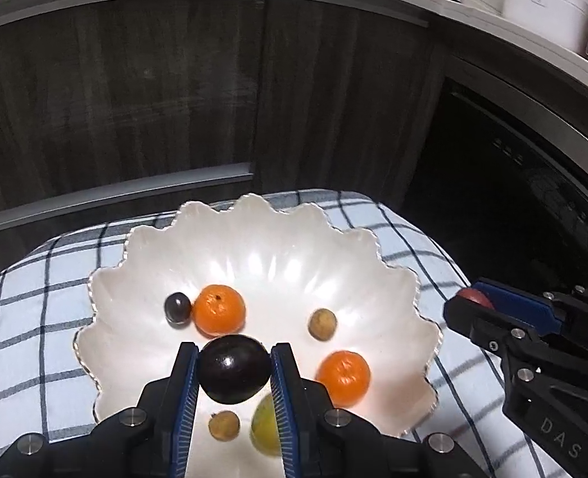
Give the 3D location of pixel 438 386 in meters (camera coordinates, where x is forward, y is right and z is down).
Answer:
(0.296, 0.146, 0.137)

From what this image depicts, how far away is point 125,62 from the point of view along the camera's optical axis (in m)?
0.403

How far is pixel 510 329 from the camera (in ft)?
0.430

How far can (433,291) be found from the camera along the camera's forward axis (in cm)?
38.6

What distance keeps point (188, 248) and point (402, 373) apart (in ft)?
0.746

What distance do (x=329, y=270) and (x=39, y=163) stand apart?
1.512ft

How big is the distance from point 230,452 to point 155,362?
9.9cm

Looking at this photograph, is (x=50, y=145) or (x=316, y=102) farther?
(x=316, y=102)

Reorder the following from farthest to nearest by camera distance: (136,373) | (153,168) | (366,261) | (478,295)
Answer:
(153,168) → (366,261) → (136,373) → (478,295)

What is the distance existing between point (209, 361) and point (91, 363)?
0.149 m

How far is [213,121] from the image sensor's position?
0.539 metres

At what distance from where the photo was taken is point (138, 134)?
0.487 metres

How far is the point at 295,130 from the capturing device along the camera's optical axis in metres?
0.626

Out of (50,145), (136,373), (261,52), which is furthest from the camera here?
(261,52)

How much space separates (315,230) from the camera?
355 millimetres

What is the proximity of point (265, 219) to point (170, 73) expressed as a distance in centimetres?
28.9

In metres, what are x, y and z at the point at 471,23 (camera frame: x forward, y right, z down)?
(0.497, 0.353, -0.403)

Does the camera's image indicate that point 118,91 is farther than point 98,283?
Yes

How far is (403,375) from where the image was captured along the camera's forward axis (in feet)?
0.856

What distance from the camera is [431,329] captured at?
26.5cm

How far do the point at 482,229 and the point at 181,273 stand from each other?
2.012ft

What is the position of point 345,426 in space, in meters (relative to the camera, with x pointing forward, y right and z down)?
(0.074, 0.014, 0.044)

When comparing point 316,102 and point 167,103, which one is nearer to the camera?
point 167,103
